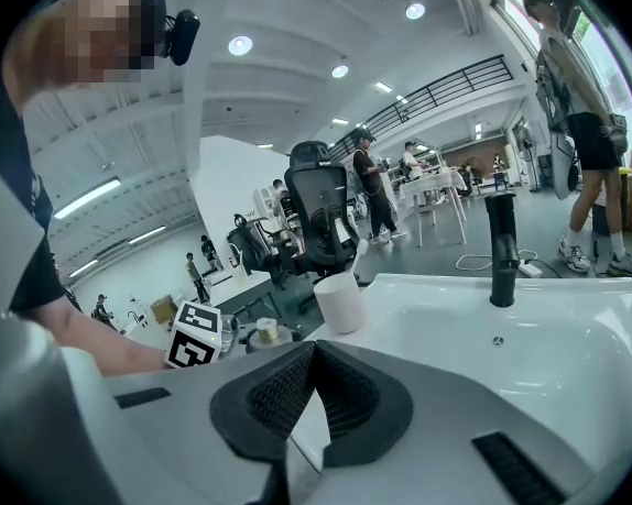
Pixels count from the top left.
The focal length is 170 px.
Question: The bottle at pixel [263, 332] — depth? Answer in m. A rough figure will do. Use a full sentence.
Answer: Looking through the camera, the bottle at pixel [263, 332] is about 0.22 metres away.

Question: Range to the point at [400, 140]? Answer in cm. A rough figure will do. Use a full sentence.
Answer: Measured from the camera, the point at [400, 140] is 448 centimetres away.

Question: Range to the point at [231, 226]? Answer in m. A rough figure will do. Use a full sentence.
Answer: From the viewpoint of this photo, the point at [231, 226] is 2.96 metres away.

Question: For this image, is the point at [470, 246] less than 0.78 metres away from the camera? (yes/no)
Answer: no

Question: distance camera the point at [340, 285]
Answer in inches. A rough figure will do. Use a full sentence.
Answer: The distance from the camera to the point at [340, 285] is 12 inches.

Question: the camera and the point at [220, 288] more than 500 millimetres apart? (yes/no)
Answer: yes

